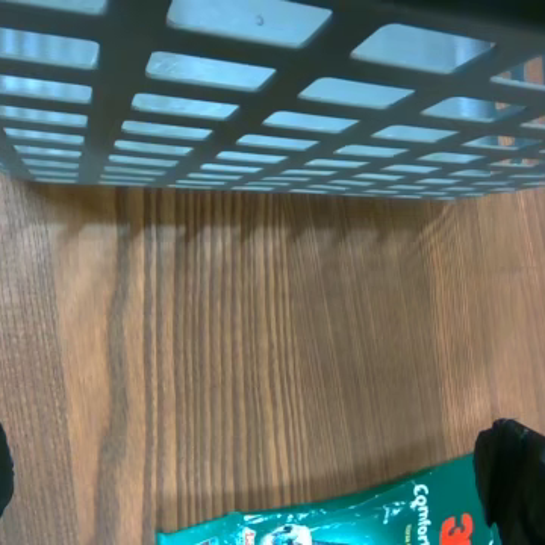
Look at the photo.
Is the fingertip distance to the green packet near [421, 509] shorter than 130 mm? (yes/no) no
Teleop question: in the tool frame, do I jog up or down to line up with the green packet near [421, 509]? down
